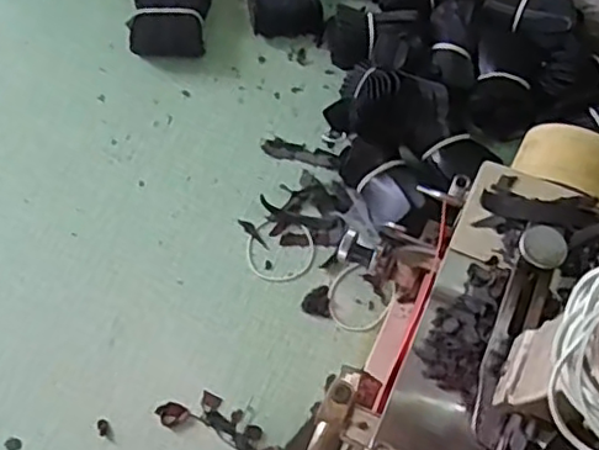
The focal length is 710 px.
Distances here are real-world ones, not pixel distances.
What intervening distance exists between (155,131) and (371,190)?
0.19 meters

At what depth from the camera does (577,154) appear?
0.40 metres

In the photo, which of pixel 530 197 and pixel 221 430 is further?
pixel 221 430

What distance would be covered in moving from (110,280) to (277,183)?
149mm

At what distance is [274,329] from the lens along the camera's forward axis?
529 millimetres

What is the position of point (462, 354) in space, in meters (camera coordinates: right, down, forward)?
(0.085, 0.067, 0.374)

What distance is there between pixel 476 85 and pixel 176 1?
257mm

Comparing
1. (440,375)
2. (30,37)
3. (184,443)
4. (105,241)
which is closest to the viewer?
(440,375)

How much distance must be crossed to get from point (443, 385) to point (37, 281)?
0.33 meters

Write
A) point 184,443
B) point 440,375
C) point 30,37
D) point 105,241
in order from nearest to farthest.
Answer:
point 440,375
point 184,443
point 105,241
point 30,37

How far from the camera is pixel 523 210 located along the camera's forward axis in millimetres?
396

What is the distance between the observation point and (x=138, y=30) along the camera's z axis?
0.59 metres

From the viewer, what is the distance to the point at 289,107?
0.59m

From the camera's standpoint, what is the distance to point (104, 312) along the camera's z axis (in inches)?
21.11

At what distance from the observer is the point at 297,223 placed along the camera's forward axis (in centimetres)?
55.3

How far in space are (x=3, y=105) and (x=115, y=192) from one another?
131 millimetres

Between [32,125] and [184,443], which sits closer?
[184,443]

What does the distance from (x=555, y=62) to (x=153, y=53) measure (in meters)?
0.33

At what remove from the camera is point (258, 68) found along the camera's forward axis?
604mm

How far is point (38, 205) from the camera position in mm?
569

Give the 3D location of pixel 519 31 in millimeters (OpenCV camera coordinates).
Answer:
(178, -157, 573)

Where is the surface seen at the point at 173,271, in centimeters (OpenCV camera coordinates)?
(-9.6, 3.6, 54.6)

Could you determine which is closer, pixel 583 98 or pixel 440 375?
pixel 440 375
